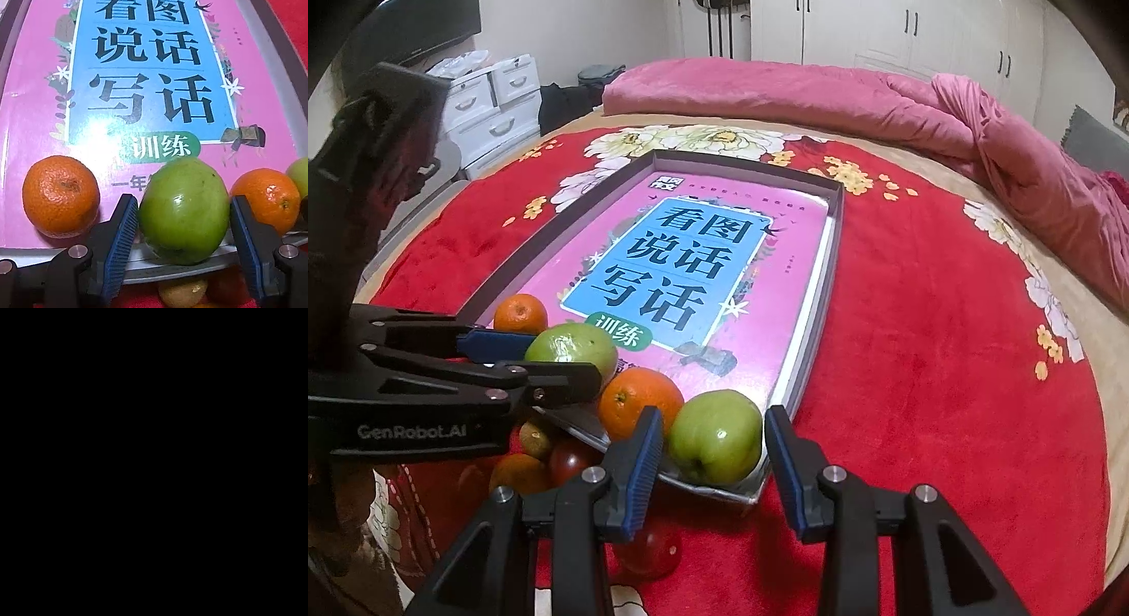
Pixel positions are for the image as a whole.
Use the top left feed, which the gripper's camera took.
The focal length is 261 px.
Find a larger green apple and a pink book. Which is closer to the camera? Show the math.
Larger green apple: at (185, 222), depth ≈ 10.3 cm
Pink book: at (149, 57), depth ≈ 18.8 cm
Compare the depths: 10.3 < 18.8
Closer: larger green apple
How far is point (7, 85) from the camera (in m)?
0.146
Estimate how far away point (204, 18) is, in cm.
23.3
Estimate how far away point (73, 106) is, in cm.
15.4
